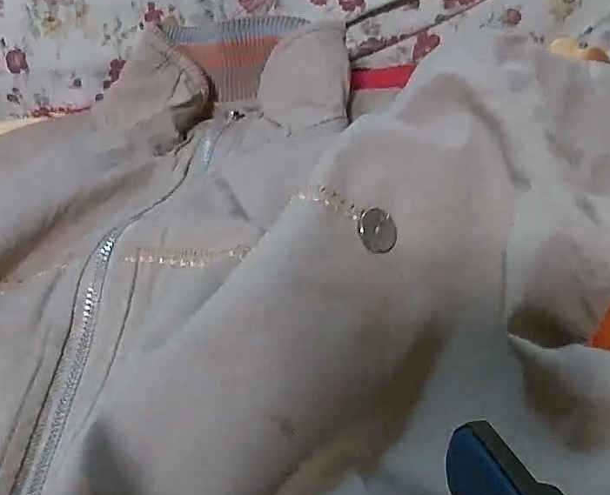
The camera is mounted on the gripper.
the point at x=120, y=406 depth estimate = 13.5 cm
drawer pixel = can't see any drawer
